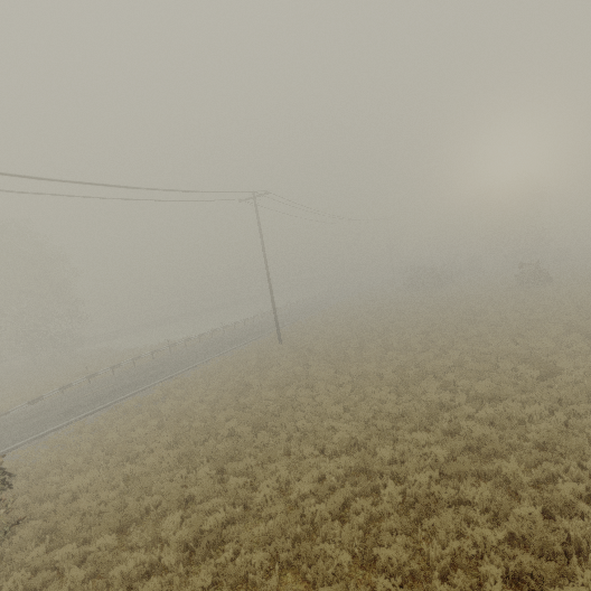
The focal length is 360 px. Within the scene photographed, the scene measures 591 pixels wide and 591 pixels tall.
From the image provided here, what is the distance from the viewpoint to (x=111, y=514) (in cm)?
977

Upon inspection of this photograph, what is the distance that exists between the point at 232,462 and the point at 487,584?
823cm

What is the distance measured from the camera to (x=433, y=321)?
86.9ft

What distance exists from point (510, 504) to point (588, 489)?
73.1 inches

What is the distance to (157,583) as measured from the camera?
7142 millimetres

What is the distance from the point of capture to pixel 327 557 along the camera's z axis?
6785 millimetres

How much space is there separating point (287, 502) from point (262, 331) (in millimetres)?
27819

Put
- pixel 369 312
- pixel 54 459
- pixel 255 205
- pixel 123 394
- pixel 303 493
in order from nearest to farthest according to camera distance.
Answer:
1. pixel 303 493
2. pixel 54 459
3. pixel 123 394
4. pixel 255 205
5. pixel 369 312

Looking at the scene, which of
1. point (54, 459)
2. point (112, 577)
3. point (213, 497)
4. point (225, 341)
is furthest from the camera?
point (225, 341)

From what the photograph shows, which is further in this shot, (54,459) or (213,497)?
(54,459)

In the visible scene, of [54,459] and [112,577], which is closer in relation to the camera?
[112,577]

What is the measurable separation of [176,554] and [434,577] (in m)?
5.46

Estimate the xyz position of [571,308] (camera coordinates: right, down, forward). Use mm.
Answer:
(17758, 903, 22265)

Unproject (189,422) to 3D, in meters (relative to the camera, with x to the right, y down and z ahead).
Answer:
(-4.65, 5.69, 15.76)

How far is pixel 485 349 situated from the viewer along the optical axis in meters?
17.3

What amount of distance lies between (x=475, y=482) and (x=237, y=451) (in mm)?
7682

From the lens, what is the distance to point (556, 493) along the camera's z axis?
22.4ft

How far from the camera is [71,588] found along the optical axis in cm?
751

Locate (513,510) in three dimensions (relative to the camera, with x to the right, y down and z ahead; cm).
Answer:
(454, 451, 703)

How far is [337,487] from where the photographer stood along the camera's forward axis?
31.0 feet

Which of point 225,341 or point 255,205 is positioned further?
point 225,341
